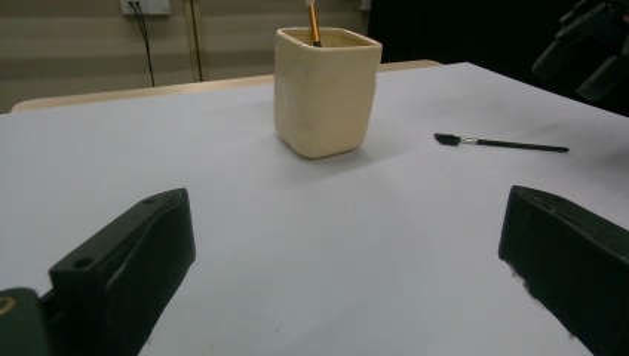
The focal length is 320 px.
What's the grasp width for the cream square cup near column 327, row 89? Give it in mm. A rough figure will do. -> About 98 millimetres
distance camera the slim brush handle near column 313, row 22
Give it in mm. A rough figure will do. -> About 318 millimetres
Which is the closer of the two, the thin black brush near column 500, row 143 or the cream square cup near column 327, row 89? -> The cream square cup
